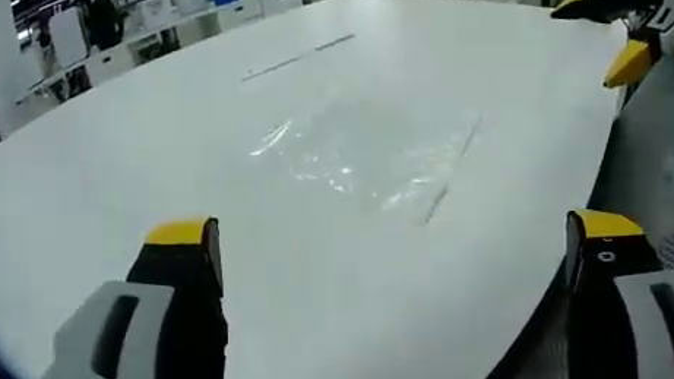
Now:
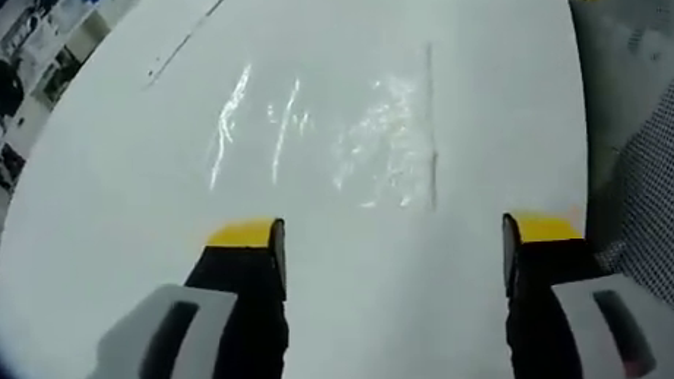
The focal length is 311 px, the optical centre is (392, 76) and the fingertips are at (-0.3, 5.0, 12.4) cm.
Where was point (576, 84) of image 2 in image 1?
[591, 171]
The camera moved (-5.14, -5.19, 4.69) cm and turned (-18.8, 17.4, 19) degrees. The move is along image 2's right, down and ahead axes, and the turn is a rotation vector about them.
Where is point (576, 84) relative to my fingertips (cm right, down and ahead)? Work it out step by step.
In image 1: (591, 171)
Lens distortion: too large to triangulate
Estimated depth ≈ 24.2 cm
Right of the camera ≈ 16.4 cm
Down from the camera ≈ 0.7 cm
From the fingertips = (right, down, depth) - fingertips = (16.4, 0.7, 24.2) - (-0.3, 5.0, 12.4) = (16.7, -4.3, 11.8) cm
Would closing now pinch that exact spot? no
